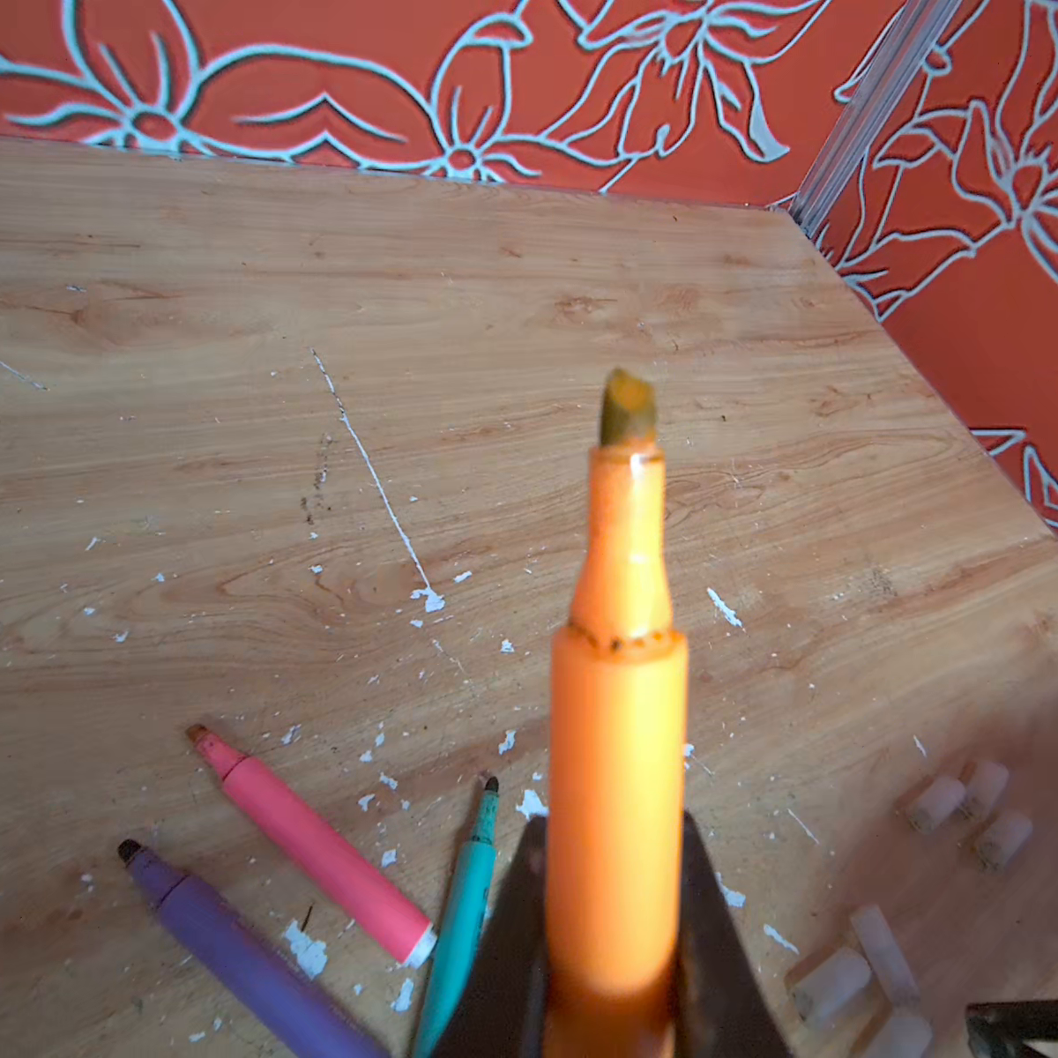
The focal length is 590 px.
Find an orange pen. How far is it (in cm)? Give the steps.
Pixel: (620, 651)
Edges: (551, 713), (685, 716)
Size in the image = sqrt((685 - 551)**2 + (716 - 713)**2) = 134 px
Actual size ~ 1.5 cm
Depth = focal length * actual size / size in the image = 590 * 1.5 / 134 = 6.6 cm
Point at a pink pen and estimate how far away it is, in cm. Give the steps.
Pixel: (261, 795)
Edges: (190, 726), (428, 954)
Size in the image = sqrt((428 - 190)**2 + (954 - 726)**2) = 330 px
Actual size ~ 12.4 cm
Depth = focal length * actual size / size in the image = 590 * 12.4 / 330 = 22.2 cm
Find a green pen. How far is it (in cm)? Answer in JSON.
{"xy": [467, 901], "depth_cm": 23.2}
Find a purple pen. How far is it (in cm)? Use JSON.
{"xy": [291, 1004], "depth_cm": 20.0}
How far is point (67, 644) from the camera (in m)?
0.24
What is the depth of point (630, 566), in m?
0.06
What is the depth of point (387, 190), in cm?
48.4
